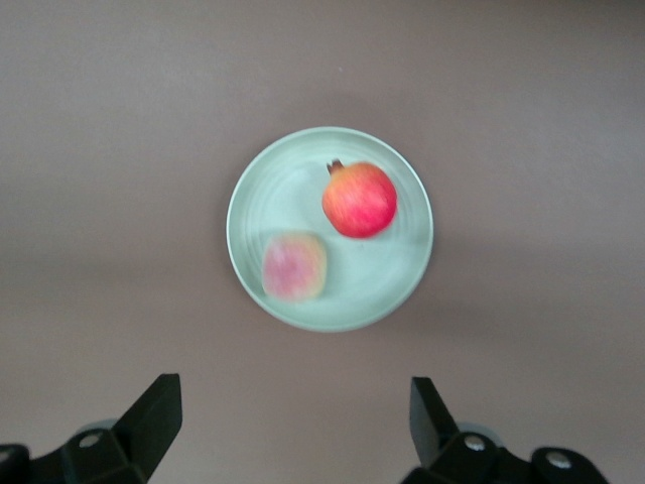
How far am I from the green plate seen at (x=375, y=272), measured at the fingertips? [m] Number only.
0.301

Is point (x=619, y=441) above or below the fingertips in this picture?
below

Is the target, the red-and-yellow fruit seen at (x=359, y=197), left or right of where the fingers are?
right

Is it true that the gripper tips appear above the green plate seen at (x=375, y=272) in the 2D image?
no

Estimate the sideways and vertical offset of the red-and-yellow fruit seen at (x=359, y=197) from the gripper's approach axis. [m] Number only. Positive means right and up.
(0.045, 0.079)

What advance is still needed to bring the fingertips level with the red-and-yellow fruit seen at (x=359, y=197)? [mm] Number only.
218

